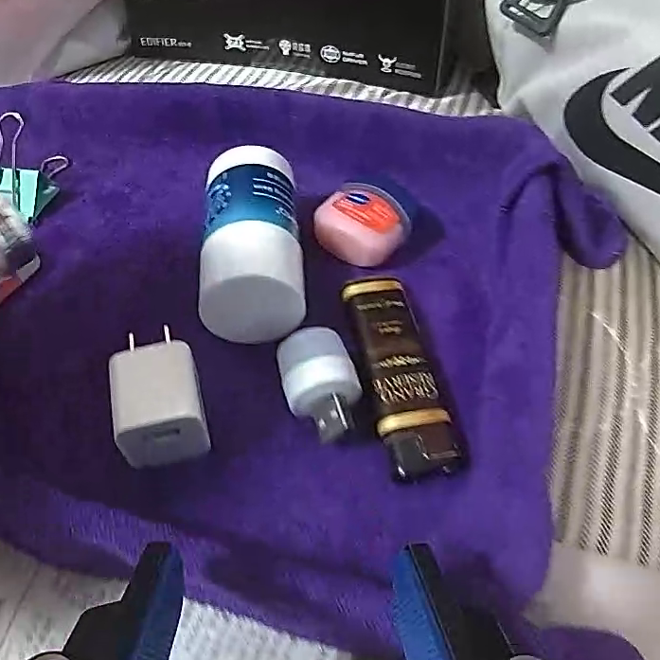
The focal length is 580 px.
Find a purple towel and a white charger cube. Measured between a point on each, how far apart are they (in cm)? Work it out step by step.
Purple towel: pixel (288, 528), depth ≈ 17.2 cm
White charger cube: pixel (157, 396), depth ≈ 16.9 cm
Difference in the image plane ≈ 5.5 cm
Depth difference = 17.2 - 16.9 = 0.3 cm
Total distance = √(difference in the image plane² + depth difference²) = √(5.5² + 0.3²) = 5.5 cm
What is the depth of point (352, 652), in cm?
15.3
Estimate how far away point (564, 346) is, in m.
0.209
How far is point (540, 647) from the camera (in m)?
0.117
